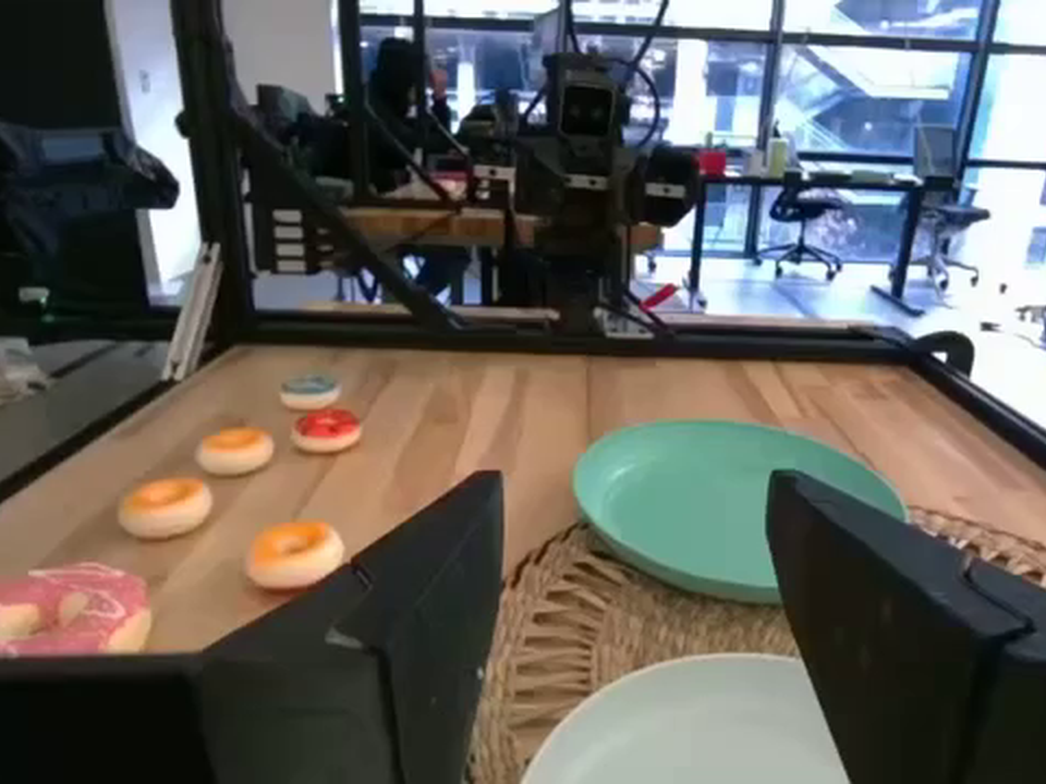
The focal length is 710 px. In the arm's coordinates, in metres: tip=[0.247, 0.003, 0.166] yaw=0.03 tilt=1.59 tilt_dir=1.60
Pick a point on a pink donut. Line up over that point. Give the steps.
Pink donut: pixel (70, 610)
Spot straight below the gripper: below the picture
Offset right in the picture: about -0.243 m
Offset up in the picture: about 0.170 m
Picture right, in the arm's axes = (cos(yaw), sin(yaw)) = (cos(0.03), sin(0.03)) = (1.000, 0.030)
Picture up, in the arm's axes = (-sin(yaw), cos(yaw)) = (-0.030, 1.000)
Move = offset right * picture right + offset up * picture up = -0.243 * (1.000, 0.030) + 0.170 * (-0.030, 1.000) = (-0.248, 0.163) m
Target = tip + move = (0.247, 0.003) + (-0.248, 0.163) = (-0.001, 0.166) m
Length of the move = sqrt((-0.248)^2 + 0.163^2) = 0.297 m
Already lined up (within 0.02 m)? 0.297 >= 0.02, so no
